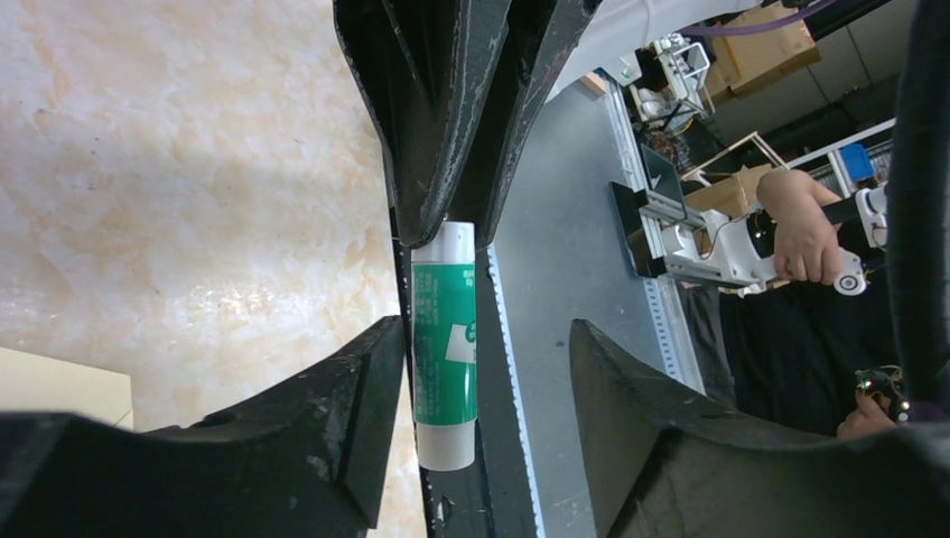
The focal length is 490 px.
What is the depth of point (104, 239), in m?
0.290
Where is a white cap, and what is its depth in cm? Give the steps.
Position in the image: (444, 442)
Edges: (417, 447), (473, 445)
Span in the image = sqrt((473 - 417)**2 + (447 - 445)**2) = 56 px
Actual span ~ 1.7 cm
Depth = focal length * actual span / span in the image = 490 * 1.7 / 56 = 14.9 cm
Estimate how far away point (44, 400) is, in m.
0.248
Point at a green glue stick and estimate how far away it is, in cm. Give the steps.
Position in the image: (444, 260)
Edges: (442, 224), (445, 471)
Span in the image = sqrt((445 - 442)**2 + (471 - 224)**2) = 247 px
Actual span ~ 7.3 cm
Depth = focal length * actual span / span in the image = 490 * 7.3 / 247 = 14.5 cm
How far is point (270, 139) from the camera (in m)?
0.392
